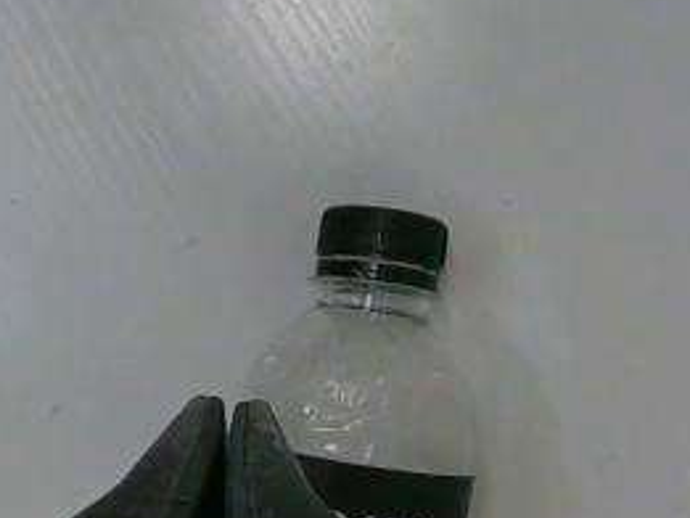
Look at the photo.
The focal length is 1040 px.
**what's the real distance the spot at pixel (x=83, y=381) to the spot at pixel (x=392, y=109)**
0.114 m

**Report the depth value at the spot at pixel (x=686, y=392).**
0.282 m

**how far between the spot at pixel (x=138, y=220) and the spot at pixel (x=612, y=196)**
0.127 m

